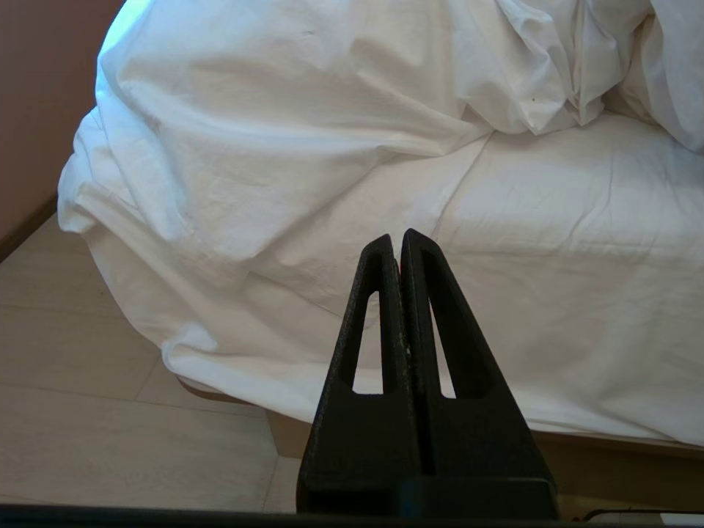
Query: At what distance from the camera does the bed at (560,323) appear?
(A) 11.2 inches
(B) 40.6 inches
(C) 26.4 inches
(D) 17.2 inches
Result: D
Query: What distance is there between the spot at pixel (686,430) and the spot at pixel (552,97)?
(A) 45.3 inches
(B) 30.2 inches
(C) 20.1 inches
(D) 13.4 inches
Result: D
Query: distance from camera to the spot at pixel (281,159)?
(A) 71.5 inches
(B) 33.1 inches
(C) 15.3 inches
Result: C
